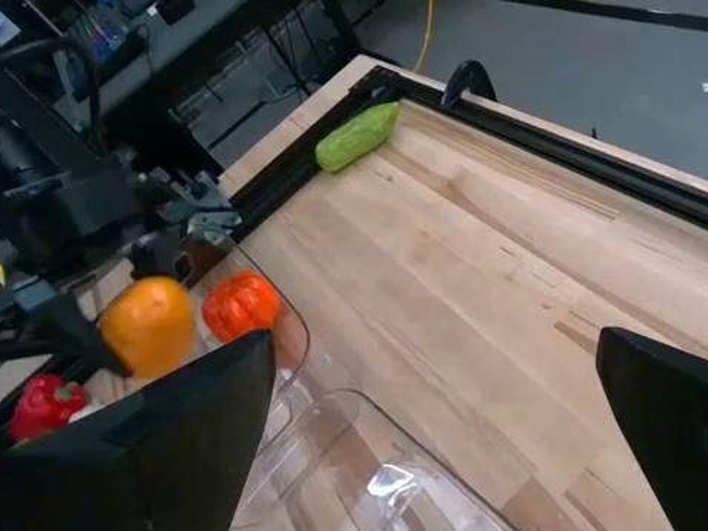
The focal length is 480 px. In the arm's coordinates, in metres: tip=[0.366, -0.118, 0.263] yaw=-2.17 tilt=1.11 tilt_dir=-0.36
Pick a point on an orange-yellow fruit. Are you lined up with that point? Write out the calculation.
Orange-yellow fruit: at (146, 323)
Spot straight below the gripper: below the image
Error right in the image ~ -0.254 m
Error up in the image ~ 0.131 m
Image right, in the arm's axes = (cos(yaw), sin(yaw)) = (cos(-2.17), sin(-2.17)) = (-0.564, -0.826)
Image up, in the arm's axes = (-sin(yaw), cos(yaw)) = (0.826, -0.564)
Move = error right * image right + error up * image up = -0.254 * (-0.564, -0.826) + 0.131 * (0.826, -0.564) = (0.251, 0.136) m
Goal = tip + move = (0.366, -0.118) + (0.251, 0.136) = (0.617, 0.018) m
Distance to move = sqrt(0.251**2 + 0.136**2) = 0.285 m
Lined up (within 0.02 m)? 0.285 >= 0.02, so no
